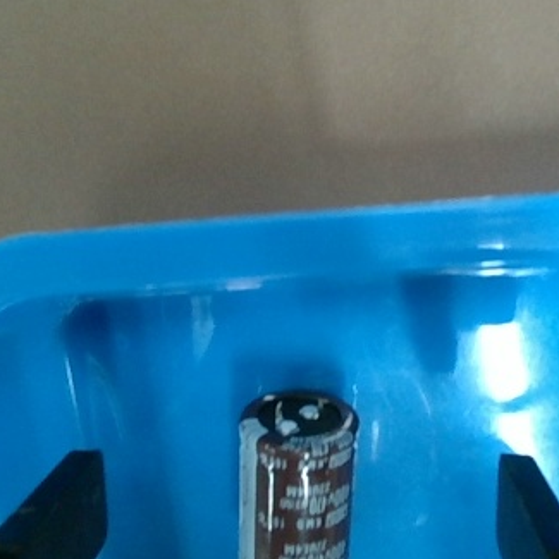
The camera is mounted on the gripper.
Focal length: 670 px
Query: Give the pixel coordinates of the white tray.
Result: no white tray visible
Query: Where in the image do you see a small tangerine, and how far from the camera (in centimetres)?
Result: not in this picture
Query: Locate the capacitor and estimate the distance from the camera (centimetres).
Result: (298, 523), 16.0 cm
